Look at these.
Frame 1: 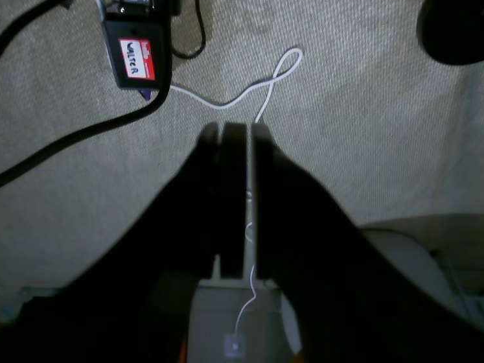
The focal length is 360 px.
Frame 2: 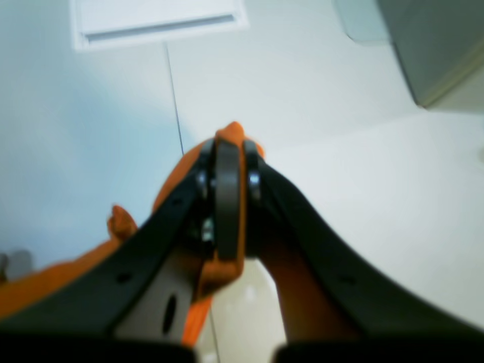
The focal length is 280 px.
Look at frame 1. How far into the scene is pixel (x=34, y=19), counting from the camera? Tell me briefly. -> Roughly 27.2 in from the viewpoint.
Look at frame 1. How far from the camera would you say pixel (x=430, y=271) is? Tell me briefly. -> Close to 50.3 in.
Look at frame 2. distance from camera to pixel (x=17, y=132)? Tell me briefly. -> About 12.3 in.
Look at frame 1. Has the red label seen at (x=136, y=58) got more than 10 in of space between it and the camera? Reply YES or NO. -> YES
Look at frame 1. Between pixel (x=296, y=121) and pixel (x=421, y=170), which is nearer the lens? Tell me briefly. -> I'd say pixel (x=296, y=121).
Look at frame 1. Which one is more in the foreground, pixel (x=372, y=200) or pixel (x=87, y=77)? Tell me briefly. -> Closer: pixel (x=87, y=77)
